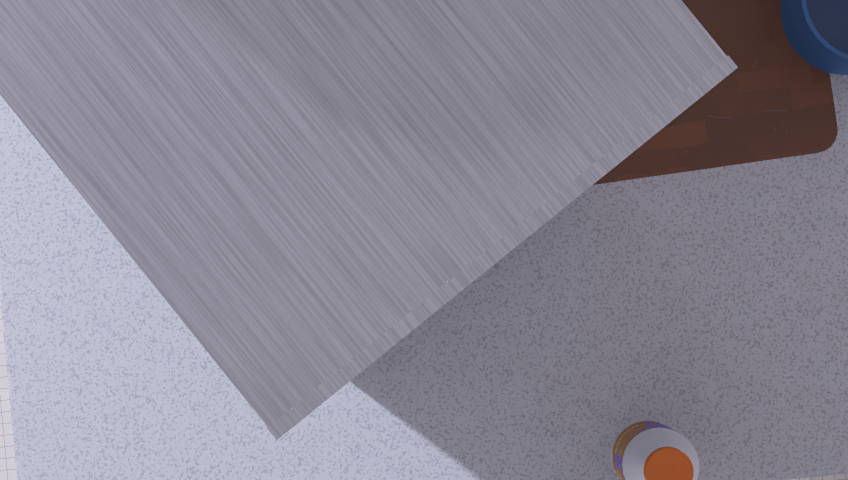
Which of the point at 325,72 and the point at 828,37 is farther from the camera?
the point at 828,37

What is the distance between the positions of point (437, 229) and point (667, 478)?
0.553m

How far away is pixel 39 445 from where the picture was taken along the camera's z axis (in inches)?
58.04

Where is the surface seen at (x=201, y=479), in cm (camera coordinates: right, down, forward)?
(-15.3, 16.5, 147.4)

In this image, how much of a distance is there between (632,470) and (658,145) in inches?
9.53

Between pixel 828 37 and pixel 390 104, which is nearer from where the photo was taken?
pixel 390 104

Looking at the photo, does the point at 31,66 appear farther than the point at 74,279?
No

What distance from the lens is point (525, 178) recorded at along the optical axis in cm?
82.4

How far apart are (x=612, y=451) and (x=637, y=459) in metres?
0.100

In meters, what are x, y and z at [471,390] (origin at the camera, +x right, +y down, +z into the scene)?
(0.033, 0.104, 1.476)

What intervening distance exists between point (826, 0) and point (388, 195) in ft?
2.401

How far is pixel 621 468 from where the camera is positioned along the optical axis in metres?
1.398

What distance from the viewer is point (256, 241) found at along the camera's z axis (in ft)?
2.701

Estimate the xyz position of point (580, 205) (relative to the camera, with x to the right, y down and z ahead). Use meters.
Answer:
(0.108, -0.024, 1.479)

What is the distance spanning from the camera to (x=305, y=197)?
82.4 centimetres

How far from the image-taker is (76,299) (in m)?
1.477

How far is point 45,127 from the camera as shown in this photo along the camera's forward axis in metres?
0.824

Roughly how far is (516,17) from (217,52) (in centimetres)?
11.6

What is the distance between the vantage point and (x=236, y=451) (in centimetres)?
147.5

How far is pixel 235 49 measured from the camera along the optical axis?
825mm

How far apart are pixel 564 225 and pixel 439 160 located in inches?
26.05
